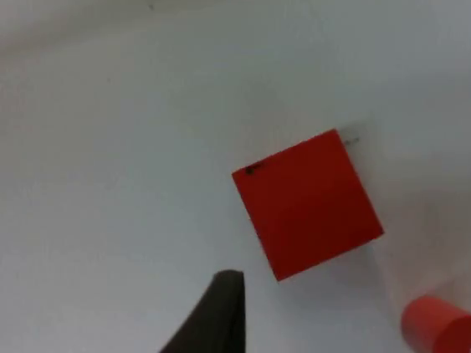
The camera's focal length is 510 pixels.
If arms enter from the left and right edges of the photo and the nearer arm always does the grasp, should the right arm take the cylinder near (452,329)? yes
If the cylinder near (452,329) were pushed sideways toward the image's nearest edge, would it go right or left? right
